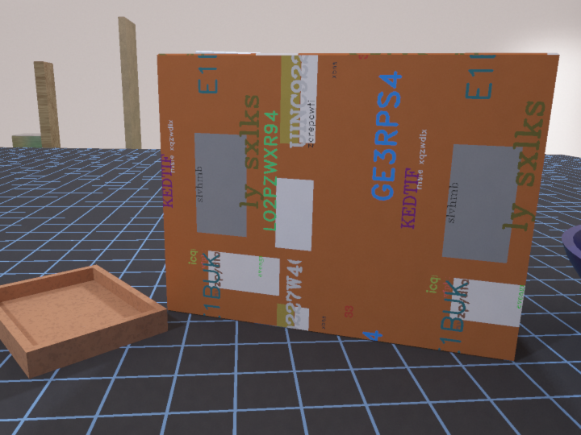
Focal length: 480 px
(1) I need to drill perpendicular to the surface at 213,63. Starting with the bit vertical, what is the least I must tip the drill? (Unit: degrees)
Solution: 90
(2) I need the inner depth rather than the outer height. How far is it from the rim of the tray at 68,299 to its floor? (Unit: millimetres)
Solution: 8
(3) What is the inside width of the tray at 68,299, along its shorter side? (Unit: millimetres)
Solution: 55
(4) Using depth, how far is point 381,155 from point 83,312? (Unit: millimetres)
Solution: 168
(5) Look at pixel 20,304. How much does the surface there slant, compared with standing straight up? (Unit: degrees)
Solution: 90
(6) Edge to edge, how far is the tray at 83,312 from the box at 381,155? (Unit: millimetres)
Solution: 11
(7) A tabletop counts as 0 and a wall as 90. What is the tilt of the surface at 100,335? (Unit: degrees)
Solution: 90
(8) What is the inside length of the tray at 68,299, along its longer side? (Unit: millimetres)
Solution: 76
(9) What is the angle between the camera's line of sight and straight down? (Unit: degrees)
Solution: 76
